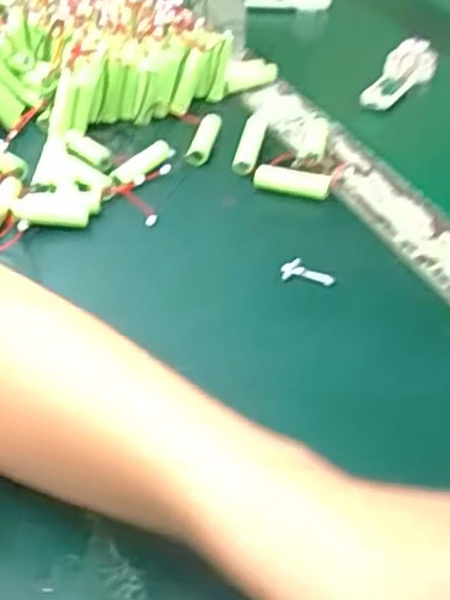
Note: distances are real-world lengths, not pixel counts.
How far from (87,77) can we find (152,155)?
80 millimetres

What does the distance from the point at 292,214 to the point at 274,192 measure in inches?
1.09

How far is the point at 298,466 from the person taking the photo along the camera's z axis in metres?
0.248

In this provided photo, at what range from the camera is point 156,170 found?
0.534 meters

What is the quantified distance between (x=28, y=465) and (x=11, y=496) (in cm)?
3.6

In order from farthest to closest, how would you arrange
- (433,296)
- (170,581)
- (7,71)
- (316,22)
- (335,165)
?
(316,22) > (7,71) > (335,165) > (433,296) > (170,581)

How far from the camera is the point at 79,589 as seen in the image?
29.2cm

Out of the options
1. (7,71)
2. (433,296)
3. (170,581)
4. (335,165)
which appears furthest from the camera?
(7,71)

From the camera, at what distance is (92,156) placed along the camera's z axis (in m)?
0.539

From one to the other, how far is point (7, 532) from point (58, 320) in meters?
0.096

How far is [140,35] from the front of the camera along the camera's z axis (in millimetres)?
609

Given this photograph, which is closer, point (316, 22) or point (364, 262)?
point (364, 262)

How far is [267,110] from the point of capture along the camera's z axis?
1.935 feet

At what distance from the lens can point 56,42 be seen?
1.939 feet

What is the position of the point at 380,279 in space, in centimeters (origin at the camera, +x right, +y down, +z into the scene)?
(9.0, -1.1, 44.2)

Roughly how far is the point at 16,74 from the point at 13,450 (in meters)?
0.399

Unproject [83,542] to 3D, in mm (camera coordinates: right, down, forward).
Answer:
(-60, 104, 309)

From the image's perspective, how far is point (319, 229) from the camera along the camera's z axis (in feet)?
1.580

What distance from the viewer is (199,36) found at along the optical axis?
1.976 feet

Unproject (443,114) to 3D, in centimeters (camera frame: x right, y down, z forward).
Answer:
(21.2, -18.0, 76.2)

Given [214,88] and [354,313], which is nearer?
[354,313]

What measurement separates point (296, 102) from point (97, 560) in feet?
1.454

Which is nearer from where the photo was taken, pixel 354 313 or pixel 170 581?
pixel 170 581
